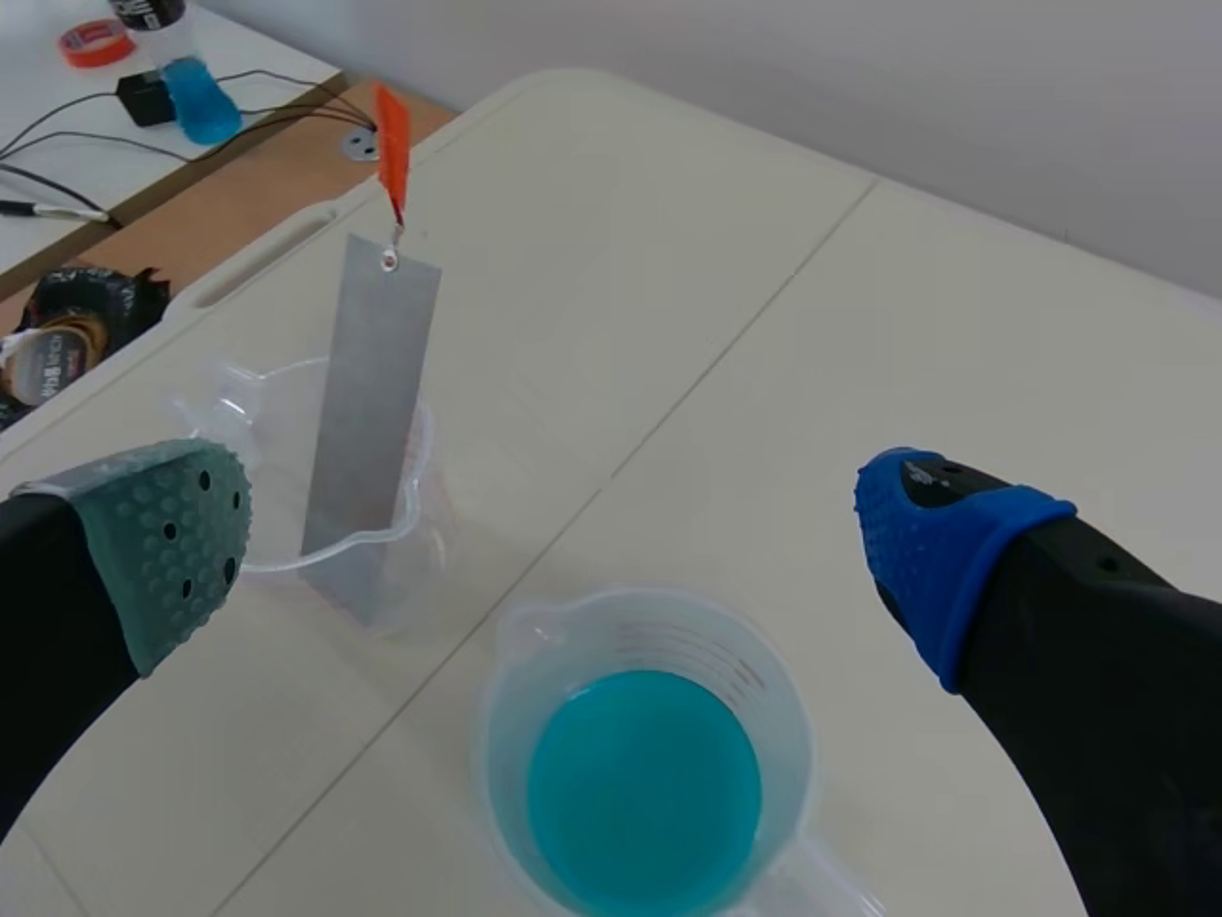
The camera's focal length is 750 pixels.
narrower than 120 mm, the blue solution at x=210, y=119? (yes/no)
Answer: yes
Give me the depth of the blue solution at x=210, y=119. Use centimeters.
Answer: It's about 87.6 cm away.
